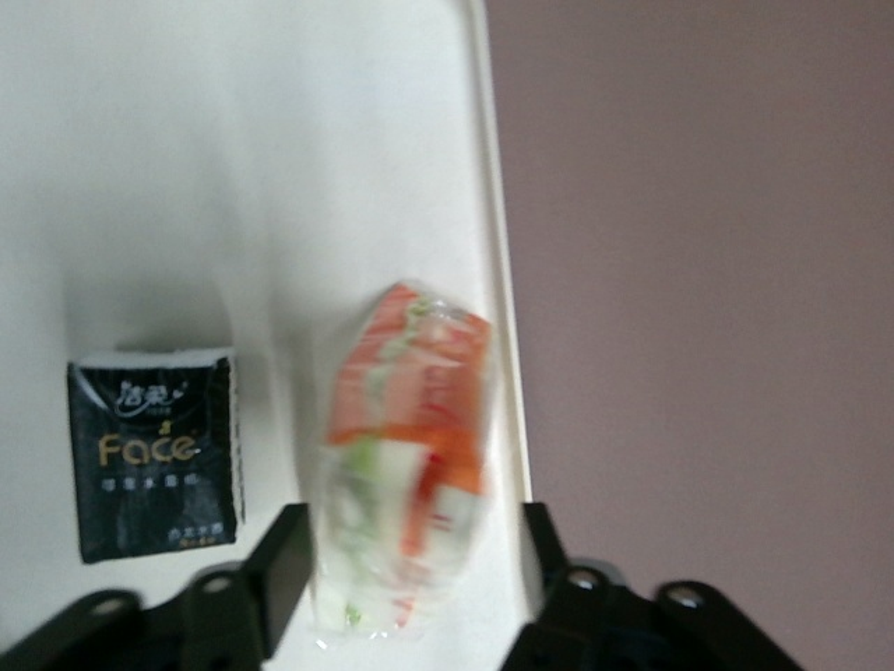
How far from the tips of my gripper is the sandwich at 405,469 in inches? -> 0.8 inches.
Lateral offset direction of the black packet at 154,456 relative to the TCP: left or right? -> Left.
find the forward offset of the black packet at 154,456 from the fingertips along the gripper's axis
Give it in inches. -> 1.5 inches.
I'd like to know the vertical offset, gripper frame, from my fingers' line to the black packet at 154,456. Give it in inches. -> 0.2 inches up.
